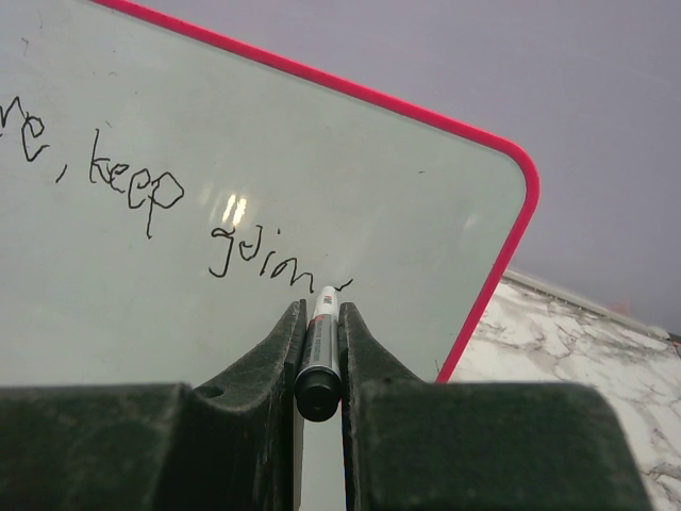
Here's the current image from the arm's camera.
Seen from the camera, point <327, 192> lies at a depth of 8.1 in.
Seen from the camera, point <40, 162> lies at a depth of 8.9 in.
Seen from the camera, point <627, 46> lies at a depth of 18.1 in.
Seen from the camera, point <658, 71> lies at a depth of 18.3 in.
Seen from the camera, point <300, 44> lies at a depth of 21.6 in.
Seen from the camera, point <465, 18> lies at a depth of 19.1 in.
